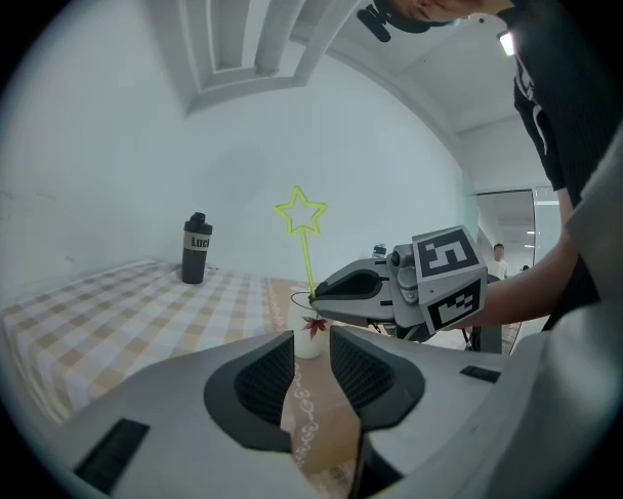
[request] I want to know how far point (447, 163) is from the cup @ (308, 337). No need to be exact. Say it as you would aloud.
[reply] Two thousand one hundred nineteen millimetres.
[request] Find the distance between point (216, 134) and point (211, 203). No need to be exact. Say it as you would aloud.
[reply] Three hundred twenty-eight millimetres.
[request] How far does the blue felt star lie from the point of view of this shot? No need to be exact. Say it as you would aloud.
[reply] Not found.
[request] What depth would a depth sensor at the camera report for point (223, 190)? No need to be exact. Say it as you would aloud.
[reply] Five hundred ninety-one millimetres.
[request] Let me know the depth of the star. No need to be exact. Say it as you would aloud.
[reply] Seven hundred sixteen millimetres.
